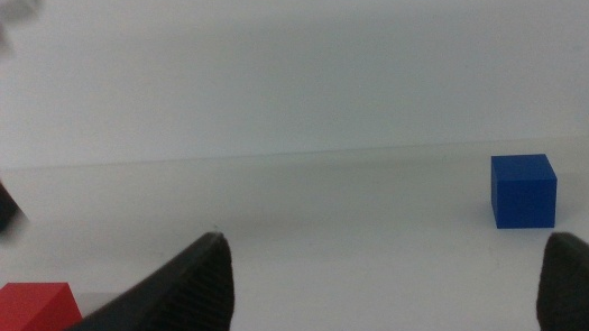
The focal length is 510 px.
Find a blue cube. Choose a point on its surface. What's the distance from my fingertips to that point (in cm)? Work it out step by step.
Where the fingertips would meet: at (387, 269), depth ≈ 11.9 cm
Blue cube: at (522, 173), depth ≈ 45.2 cm
Ahead = object depth − fingertip depth = 45.2 − 11.9 = 33.3 cm
Right of the fingertips ≈ 13.8 cm
Down from the fingertips ≈ 0.3 cm
Straight-line distance = √(ahead² + right² + down²) = √(33.3² + 13.8² + 0.3²) = 36.0 cm
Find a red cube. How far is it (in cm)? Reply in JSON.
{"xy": [38, 305], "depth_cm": 34.1}
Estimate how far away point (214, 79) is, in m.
0.651
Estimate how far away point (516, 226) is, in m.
0.465
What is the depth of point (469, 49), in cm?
60.6
